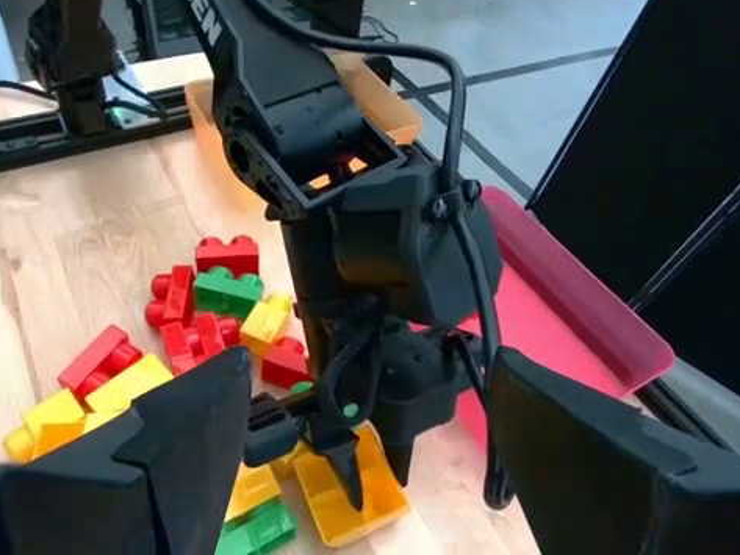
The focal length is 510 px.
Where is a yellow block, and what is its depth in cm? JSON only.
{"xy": [146, 374], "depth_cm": 41.5}
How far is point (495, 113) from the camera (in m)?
2.344
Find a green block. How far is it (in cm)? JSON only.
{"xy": [226, 296], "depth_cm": 47.6}
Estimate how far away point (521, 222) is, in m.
0.539
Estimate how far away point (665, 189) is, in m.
1.384
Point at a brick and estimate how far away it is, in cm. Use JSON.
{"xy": [237, 255], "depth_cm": 50.5}
